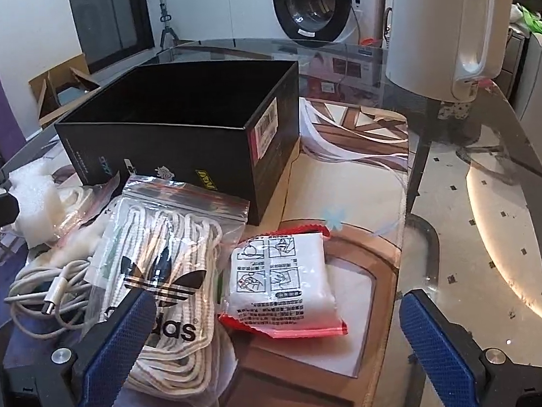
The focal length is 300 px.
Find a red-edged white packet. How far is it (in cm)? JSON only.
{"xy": [283, 287], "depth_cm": 14.3}
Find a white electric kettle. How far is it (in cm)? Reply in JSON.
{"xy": [446, 20], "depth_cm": 27.2}
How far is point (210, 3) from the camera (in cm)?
166.9
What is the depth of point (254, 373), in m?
0.14
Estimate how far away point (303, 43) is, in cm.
55.6
